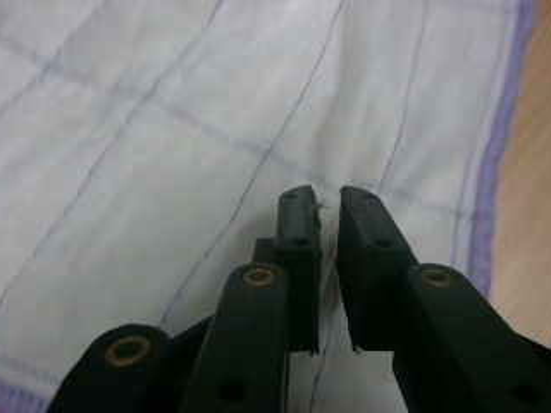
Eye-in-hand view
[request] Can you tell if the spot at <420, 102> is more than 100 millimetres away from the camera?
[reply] Yes.
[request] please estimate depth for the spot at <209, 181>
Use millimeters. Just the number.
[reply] 128
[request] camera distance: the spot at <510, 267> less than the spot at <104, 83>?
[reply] Yes.
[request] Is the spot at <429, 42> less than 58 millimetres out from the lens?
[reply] No.
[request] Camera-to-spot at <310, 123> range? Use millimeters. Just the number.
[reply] 135
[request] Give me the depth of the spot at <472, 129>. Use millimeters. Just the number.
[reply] 130
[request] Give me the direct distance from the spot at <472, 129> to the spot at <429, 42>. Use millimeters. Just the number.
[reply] 41
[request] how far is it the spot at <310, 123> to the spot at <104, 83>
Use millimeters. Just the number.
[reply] 78
